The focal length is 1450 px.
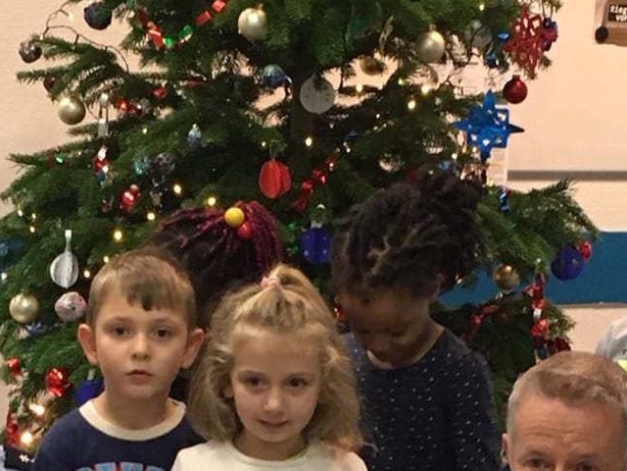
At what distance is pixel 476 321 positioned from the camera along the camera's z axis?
3.11 meters

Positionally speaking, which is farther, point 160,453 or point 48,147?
point 48,147

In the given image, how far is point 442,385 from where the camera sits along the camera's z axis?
2.50 meters

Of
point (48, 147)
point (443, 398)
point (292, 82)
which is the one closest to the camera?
point (443, 398)

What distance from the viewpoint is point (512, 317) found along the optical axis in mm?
3150

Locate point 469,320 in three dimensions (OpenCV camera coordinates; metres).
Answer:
(0.34, 0.18, 3.11)

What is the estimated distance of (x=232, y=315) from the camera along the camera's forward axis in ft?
6.85

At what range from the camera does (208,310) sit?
8.15 feet

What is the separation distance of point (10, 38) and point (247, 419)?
2.16 metres

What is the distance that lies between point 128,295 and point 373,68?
1.08m

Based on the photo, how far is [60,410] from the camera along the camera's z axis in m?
3.02

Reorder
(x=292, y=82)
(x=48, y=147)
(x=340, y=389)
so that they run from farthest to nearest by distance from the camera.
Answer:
(x=48, y=147) > (x=292, y=82) > (x=340, y=389)

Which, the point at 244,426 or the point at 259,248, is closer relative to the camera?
the point at 244,426

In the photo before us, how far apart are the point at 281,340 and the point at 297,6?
901 millimetres

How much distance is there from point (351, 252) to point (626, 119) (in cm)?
265

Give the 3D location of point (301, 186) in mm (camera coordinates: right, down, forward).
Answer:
(-24, -95, 2892)

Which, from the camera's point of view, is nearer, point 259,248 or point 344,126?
point 259,248

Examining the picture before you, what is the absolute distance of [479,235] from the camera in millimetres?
2752

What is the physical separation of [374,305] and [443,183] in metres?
0.32

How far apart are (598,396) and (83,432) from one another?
75 centimetres

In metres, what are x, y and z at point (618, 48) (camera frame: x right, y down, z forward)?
(1.03, -0.62, 4.93)

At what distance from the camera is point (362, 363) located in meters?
2.53

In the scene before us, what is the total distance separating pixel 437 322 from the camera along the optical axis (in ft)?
9.66
